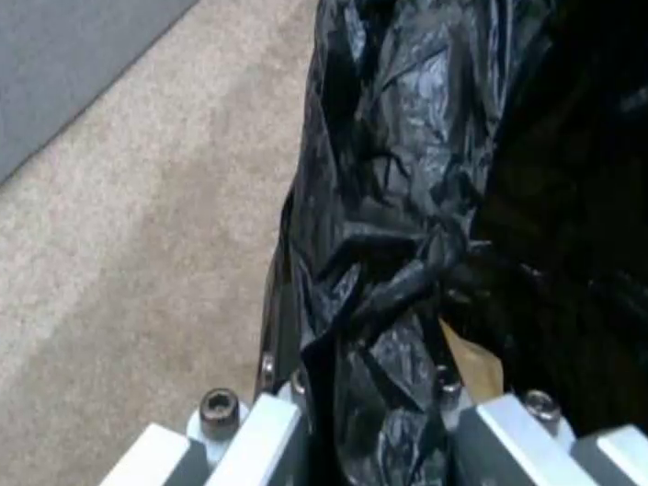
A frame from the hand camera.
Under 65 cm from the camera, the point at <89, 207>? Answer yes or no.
yes
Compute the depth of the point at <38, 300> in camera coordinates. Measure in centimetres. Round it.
41
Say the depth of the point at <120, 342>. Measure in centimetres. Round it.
40
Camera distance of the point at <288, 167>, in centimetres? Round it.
54
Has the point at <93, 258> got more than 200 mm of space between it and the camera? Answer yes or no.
yes
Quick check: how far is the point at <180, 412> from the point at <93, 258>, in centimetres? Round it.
16
